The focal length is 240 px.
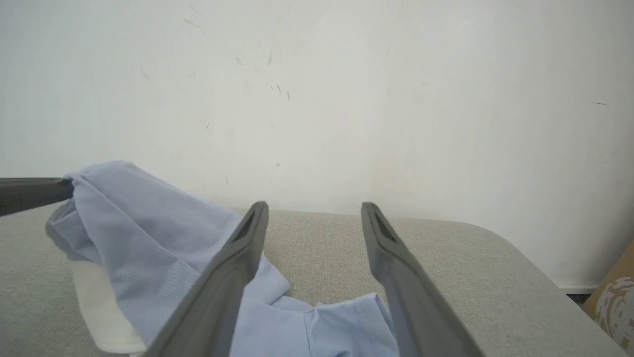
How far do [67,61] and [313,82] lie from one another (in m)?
0.527

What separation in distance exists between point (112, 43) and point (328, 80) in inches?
17.36

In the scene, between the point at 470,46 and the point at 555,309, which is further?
the point at 470,46

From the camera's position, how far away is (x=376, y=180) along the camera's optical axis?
56.8 centimetres

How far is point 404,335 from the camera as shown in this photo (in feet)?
0.203

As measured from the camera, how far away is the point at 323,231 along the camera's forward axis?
0.392 meters

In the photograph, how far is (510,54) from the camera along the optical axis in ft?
1.454

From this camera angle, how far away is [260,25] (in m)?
0.450

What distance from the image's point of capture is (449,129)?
0.510m

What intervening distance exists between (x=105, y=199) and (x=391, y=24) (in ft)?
1.606

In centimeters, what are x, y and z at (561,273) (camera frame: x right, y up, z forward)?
(69.2, -26.9, 65.2)

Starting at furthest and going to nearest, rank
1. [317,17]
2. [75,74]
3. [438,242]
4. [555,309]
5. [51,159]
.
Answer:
1. [51,159]
2. [75,74]
3. [317,17]
4. [438,242]
5. [555,309]

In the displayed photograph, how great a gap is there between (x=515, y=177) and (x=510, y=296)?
0.368m

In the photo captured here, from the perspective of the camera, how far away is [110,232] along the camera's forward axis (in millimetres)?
182

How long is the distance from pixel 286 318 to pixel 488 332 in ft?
0.668

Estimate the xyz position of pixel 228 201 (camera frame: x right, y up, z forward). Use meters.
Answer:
(-0.217, -0.058, 0.614)

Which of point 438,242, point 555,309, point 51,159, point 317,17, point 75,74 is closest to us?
point 555,309

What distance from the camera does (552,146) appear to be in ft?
1.675

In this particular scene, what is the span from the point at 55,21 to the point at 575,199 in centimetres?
121.5

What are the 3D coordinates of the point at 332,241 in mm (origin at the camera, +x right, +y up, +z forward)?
(26, -95, 363)

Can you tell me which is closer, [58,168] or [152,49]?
[152,49]

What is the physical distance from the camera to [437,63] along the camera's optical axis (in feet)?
1.503
